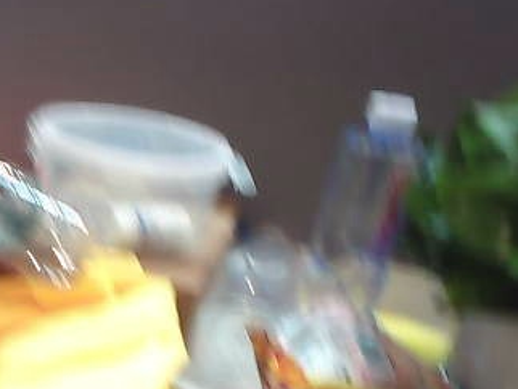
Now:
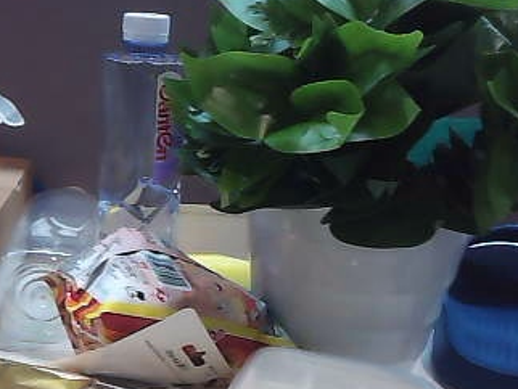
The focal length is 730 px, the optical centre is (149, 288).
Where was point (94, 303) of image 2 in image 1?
[298, 370]
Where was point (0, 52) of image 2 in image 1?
[231, 100]
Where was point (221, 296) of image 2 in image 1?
[423, 387]
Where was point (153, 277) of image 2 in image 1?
[360, 361]
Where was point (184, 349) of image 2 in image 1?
out of view
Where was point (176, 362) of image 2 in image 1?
out of view
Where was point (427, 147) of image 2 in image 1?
out of view
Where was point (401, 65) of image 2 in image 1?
out of view
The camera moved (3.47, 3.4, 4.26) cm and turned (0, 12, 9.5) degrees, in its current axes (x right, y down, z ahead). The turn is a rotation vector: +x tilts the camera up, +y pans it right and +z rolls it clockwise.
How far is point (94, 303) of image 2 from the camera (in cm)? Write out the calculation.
In image 1: (298, 370)
Lens distortion: small
With the camera's turn undone = (298, 370) rotated by (0, -12, -9.5) degrees = (155, 356)
Disparity in x = 155 - 94 = 61 px
Pixels from centre = 155 - 149 = 6 px
Depth = (focal length × move right - pixels from centre × move ahead) / disparity = (730 × 3.47 - 6 × 4.26) / 61 = (2533.1 - 25.56) / 61 = 2507.54 / 61 = 41.1 cm
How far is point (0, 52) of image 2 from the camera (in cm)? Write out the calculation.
In image 1: (231, 100)
Lens distortion: small
With the camera's turn undone = (231, 100) rotated by (0, -12, -9.5) degrees = (46, 101)
Disparity in y = 101 - 52 = 49 px
Pixels from centre = 101 - 288 = -187 px
Depth = (focal length × move down - pixels from centre × move ahead) / disparity = (730 × 3.4 - (-187) × 4.26) / 49 = (2482 - (-796.62)) / 49 = 3278.62 / 49 = 66.9 cm
